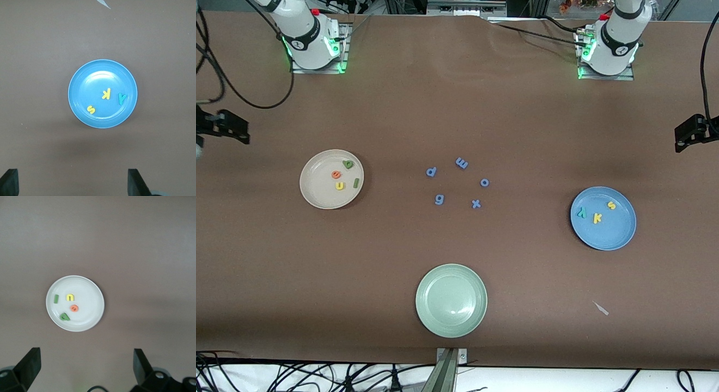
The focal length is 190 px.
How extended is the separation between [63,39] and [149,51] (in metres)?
0.25

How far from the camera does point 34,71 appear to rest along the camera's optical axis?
1.774ft

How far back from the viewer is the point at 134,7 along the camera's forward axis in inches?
21.14

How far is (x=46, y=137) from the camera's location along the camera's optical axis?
56.1 centimetres

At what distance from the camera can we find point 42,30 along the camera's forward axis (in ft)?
1.74

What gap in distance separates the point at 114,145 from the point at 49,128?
0.684 ft

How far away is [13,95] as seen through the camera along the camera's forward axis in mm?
544

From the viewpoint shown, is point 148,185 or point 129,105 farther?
point 148,185

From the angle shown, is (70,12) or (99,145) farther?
(99,145)

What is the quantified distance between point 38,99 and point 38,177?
0.817ft

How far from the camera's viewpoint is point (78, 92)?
541 mm

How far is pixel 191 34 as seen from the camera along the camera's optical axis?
552mm

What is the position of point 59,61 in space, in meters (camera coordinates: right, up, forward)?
(-0.114, 0.108, 0.541)

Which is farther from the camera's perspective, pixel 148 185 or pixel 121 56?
pixel 148 185

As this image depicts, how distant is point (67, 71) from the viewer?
545mm

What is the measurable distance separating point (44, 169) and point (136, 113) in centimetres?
33.5

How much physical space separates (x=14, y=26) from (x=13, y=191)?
514 mm

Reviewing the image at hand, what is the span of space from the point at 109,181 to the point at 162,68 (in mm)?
382

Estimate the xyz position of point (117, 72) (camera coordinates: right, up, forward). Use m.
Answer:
(0.054, 0.074, 0.540)

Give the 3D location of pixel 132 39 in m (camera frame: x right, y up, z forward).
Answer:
(0.097, 0.167, 0.545)

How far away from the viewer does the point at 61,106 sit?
0.55 metres
